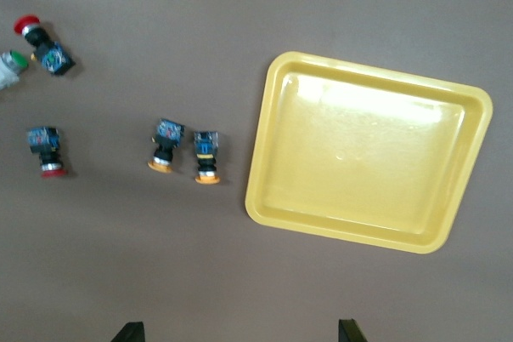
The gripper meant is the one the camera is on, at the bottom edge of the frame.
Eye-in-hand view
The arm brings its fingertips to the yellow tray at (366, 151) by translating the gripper 7.0 inches to the right, 4.1 inches up and 14.6 inches forward.
